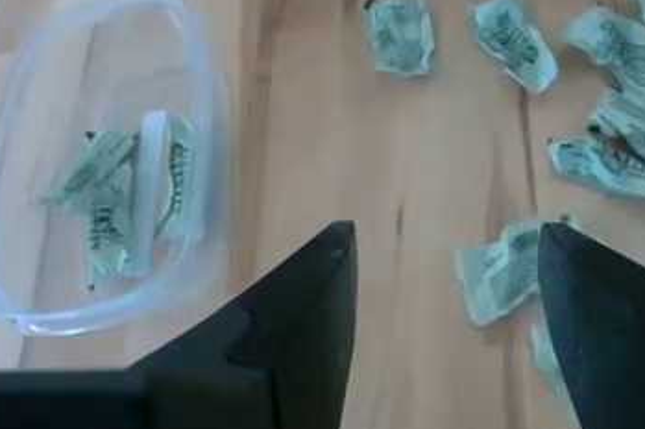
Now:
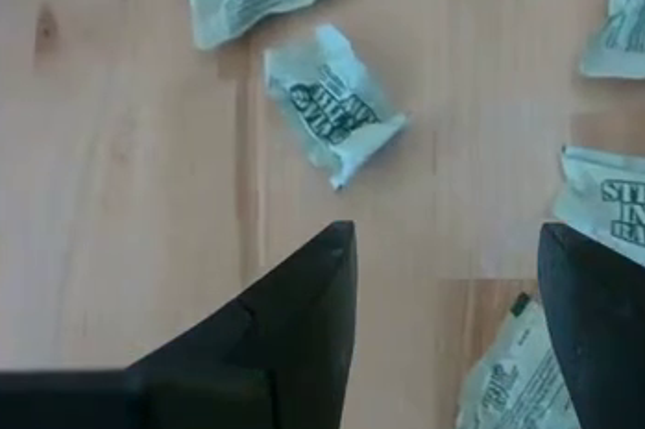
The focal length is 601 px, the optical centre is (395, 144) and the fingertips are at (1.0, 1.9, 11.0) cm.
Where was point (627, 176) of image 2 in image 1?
out of view
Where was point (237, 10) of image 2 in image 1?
[504, 287]
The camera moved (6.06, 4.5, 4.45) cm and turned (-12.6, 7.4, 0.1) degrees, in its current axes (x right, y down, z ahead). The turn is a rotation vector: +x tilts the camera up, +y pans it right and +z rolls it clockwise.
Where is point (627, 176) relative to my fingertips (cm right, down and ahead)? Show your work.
In image 1: out of view, so can't triangulate
Depth by eye: about 16.8 cm
Right of the camera = (x - centre x) * depth / focal length = (627 - 395) * 16.8 / 601 = 6.5 cm
Down from the camera = (y - centre y) * depth / focal length = (176 - 144) * 16.8 / 601 = 0.9 cm
From the fingertips = (right, down, depth) - fingertips = (6.5, 0.9, 16.8) - (1.0, 1.9, 11.0) = (5.5, -1.0, 5.8) cm
Between the fingers? no
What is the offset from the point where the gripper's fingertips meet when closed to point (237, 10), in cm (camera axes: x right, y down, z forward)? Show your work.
In image 1: (504, 287)
Lens distortion: small
Without the rotation = (504, 287) rotated by (12.6, -7.4, -0.1) degrees = (423, 151)
Disparity in x = 423 - 237 = 186 px
Pixels from centre = 423 - 395 = 28 px
Depth = (focal length * move right - pixels from centre * move ahead) / disparity = (601 * 6.06 - 28 * 4.45) / 186 = (3642.06 - 124.6) / 186 = 3517.46 / 186 = 18.9 cm
Right of the camera = (x - centre x) * depth / focal length = (237 - 395) * 18.9 / 601 = -5.0 cm
Down from the camera = (y - centre y) * depth / focal length = (10 - 144) * 18.9 / 601 = -4.2 cm
From the fingertips = (right, down, depth) - fingertips = (-5.0, -4.2, 18.9) - (1.0, 1.9, 11.0) = (-6.0, -6.1, 7.9) cm
Between the fingers? no
